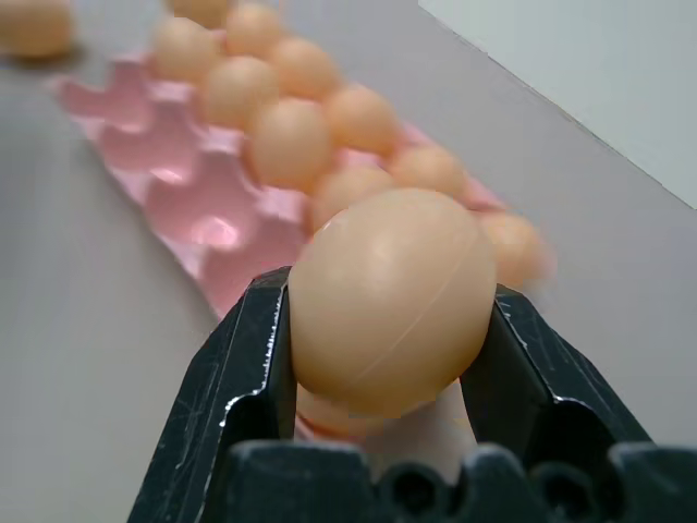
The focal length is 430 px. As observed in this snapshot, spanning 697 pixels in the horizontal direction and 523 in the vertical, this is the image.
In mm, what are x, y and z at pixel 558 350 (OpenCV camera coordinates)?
(34, 14, 67)

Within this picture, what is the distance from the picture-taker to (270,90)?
8.56 inches

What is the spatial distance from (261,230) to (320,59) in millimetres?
119

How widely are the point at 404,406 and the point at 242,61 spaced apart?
199 mm

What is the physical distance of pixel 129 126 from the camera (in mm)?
221

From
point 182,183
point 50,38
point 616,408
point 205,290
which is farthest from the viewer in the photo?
point 50,38

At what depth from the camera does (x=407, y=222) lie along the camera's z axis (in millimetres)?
77

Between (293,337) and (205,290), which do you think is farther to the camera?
(205,290)

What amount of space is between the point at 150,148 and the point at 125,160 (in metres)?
0.014

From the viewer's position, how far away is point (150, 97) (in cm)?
22.3

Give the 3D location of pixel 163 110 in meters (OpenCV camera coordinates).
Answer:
(-0.090, -0.076, 0.217)

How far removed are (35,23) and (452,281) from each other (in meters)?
0.297

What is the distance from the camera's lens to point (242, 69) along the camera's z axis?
0.214 metres

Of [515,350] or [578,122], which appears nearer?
[515,350]

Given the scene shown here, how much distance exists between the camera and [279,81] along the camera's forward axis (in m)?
0.227

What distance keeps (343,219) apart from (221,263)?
0.092 metres

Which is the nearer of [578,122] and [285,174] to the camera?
[285,174]

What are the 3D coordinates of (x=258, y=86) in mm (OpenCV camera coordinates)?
(-42, -87, 213)

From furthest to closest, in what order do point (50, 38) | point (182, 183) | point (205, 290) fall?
1. point (50, 38)
2. point (182, 183)
3. point (205, 290)

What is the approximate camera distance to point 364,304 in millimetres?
71

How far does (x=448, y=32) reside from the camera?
0.361 meters

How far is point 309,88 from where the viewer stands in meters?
0.230
